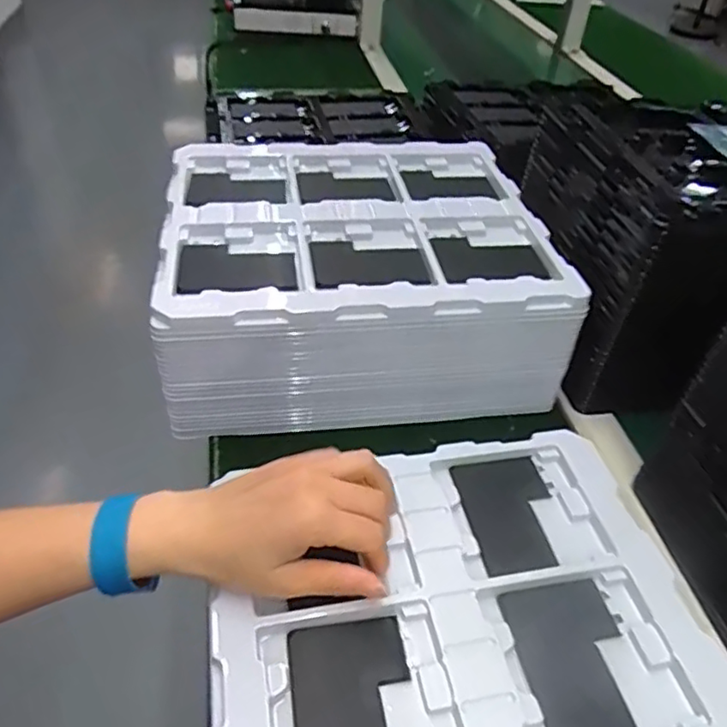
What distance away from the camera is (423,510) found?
1.374 ft

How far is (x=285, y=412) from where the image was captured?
0.494 metres

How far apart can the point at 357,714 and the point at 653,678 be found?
16.6 centimetres

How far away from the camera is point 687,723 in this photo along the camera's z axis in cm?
32.9

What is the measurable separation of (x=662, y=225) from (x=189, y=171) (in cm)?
41.4

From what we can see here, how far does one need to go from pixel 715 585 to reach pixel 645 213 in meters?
0.255

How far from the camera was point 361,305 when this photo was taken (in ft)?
1.459

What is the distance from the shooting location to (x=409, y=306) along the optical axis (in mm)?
454

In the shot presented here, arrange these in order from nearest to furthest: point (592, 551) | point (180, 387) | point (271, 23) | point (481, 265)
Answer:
1. point (592, 551)
2. point (180, 387)
3. point (481, 265)
4. point (271, 23)

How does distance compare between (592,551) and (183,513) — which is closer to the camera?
(183,513)

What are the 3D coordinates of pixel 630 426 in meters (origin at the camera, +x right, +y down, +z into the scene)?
(0.226, 0.053, 0.532)

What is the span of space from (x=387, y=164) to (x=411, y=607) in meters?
0.424

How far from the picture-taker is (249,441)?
508mm

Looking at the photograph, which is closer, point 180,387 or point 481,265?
point 180,387

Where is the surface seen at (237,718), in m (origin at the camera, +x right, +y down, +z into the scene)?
(-0.063, 0.179, 0.317)

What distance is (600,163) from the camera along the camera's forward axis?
0.492 meters

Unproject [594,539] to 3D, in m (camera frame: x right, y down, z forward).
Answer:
(0.152, 0.116, 0.413)

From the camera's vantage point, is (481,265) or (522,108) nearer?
(481,265)

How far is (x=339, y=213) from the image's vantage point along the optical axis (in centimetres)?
53.6

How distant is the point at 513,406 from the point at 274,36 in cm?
98.9

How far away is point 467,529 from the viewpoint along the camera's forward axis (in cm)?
41.3

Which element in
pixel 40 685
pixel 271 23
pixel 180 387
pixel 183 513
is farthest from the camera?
pixel 271 23

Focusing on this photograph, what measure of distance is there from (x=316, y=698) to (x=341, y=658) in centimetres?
2.5
